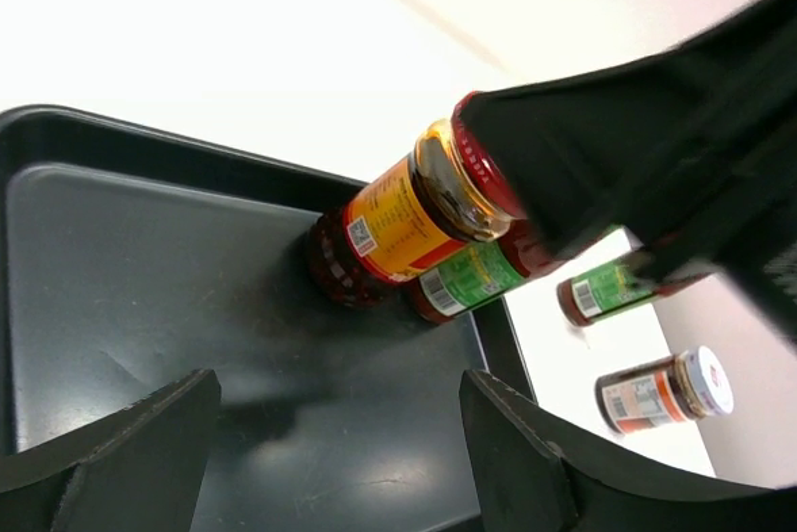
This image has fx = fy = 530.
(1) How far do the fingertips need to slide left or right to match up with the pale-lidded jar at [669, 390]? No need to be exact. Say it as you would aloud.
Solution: right twenty-eight centimetres
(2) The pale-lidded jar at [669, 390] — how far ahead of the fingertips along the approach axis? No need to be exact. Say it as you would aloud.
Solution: sixteen centimetres
